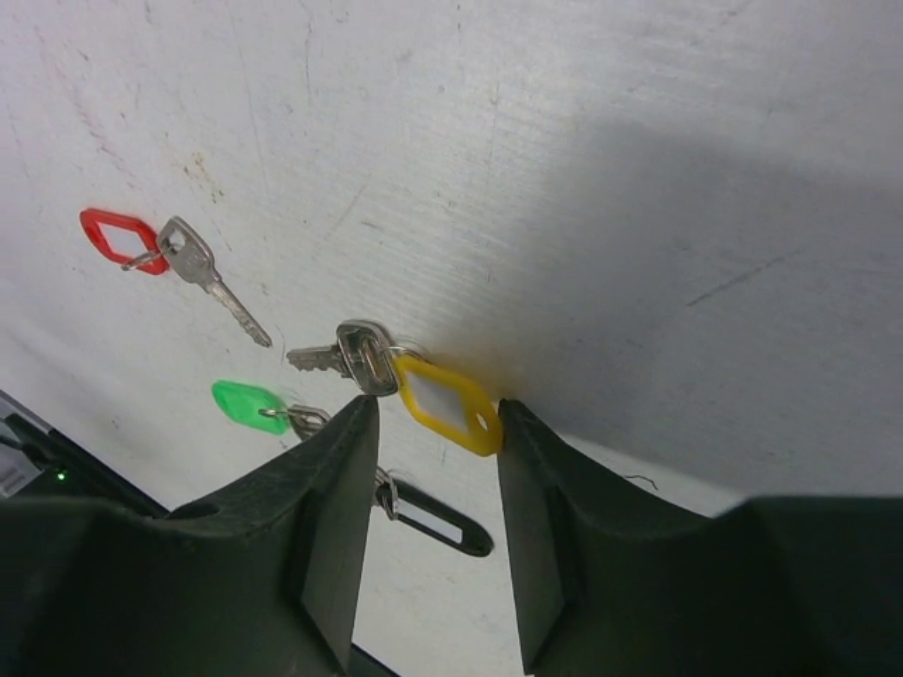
Q1. teleop check: sideways distance from claw to the green key? Report lengths in centimetres.
A1. left: 8.5

Q2. Give me the depth of the yellow tag. Report lengths in centimetres. Digits only.
A2. 16.0

Q3. Determine if the end effector, advanced 2 centimetres along its pointing direction, would still be short of the green key.
A3. Yep.

